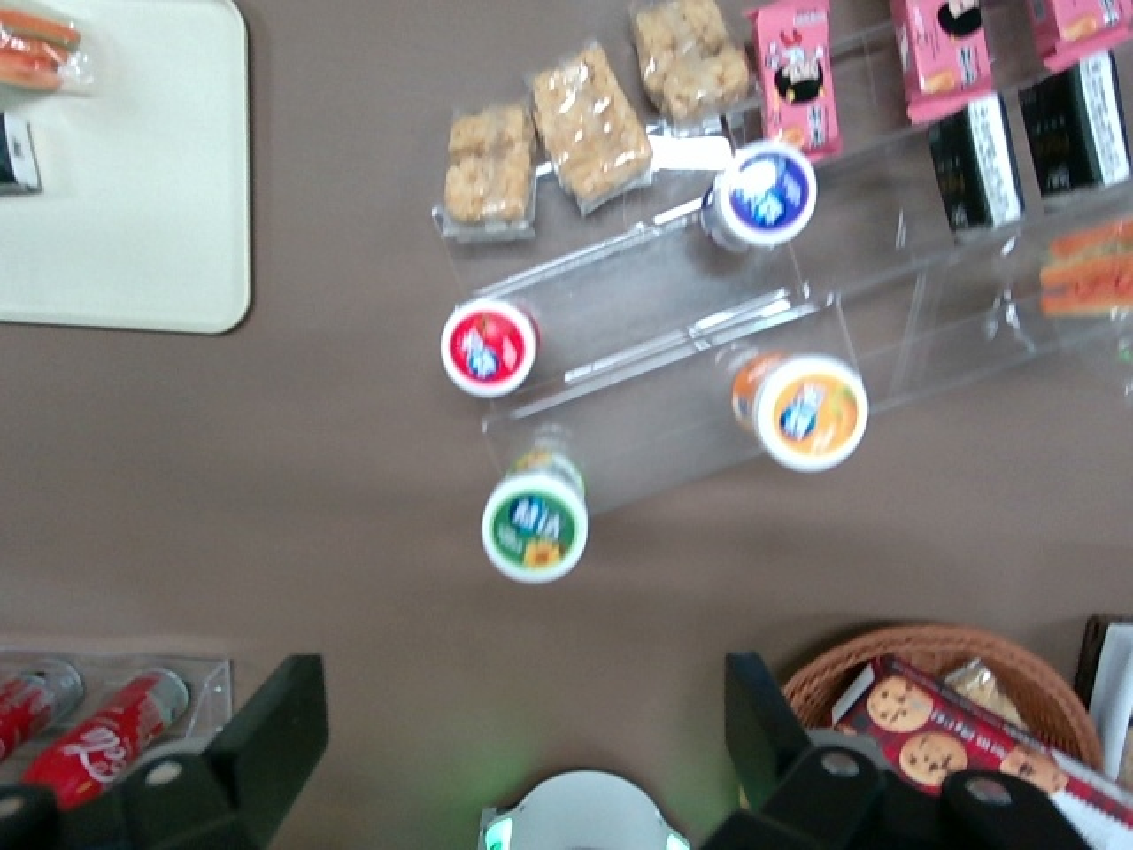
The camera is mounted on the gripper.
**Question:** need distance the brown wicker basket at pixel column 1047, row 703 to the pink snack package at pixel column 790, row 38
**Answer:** 56.0 centimetres.

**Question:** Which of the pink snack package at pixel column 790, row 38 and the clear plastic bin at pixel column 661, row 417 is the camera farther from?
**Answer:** The clear plastic bin.

